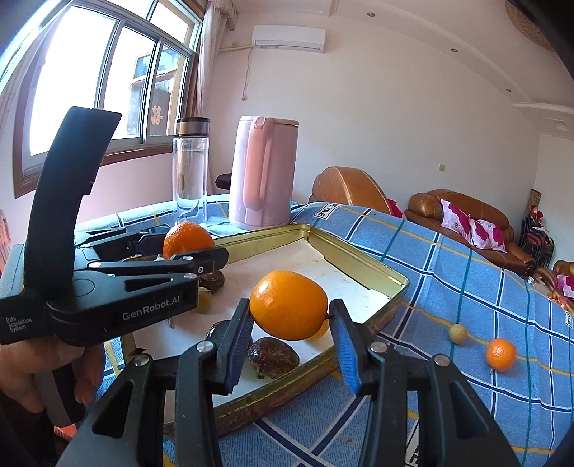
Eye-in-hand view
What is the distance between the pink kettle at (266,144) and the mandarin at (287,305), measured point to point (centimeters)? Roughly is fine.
roughly 29 centimeters
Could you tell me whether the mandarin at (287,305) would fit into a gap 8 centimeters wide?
yes
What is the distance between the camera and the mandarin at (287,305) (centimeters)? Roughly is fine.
roughly 10 centimeters
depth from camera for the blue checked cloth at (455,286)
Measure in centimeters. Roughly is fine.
roughly 28 centimeters
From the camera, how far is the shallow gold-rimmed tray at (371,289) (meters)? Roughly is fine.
roughly 0.28 meters
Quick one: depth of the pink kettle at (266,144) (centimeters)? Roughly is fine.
roughly 32 centimeters
